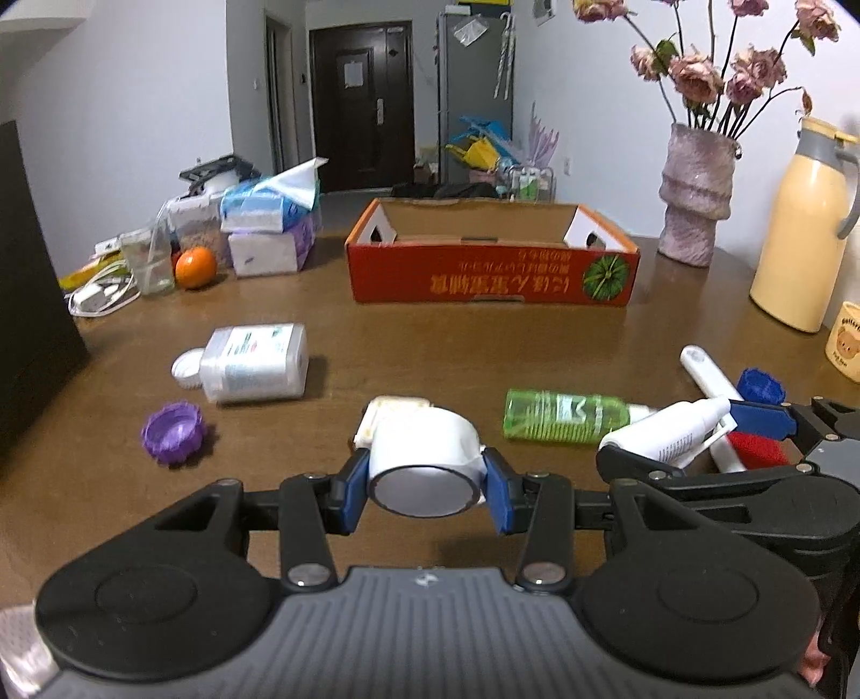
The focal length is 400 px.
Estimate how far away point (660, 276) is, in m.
0.523
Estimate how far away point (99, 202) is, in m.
2.195
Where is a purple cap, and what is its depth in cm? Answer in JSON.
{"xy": [173, 432], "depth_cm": 25.9}
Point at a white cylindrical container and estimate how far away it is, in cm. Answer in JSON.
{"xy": [424, 457], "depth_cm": 12.6}
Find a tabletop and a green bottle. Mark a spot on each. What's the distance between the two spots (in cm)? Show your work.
Tabletop: at (430, 344), depth ≈ 37.4 cm
Green bottle: at (565, 416), depth ≈ 25.1 cm
Offset in the image plane ≈ 10.2 cm
Depth offset = 37.4 - 25.1 = 12.3 cm
Distance = √(offset in the image plane² + depth offset²) = √(10.2² + 12.3²) = 16.0 cm
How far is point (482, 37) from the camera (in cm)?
223.2
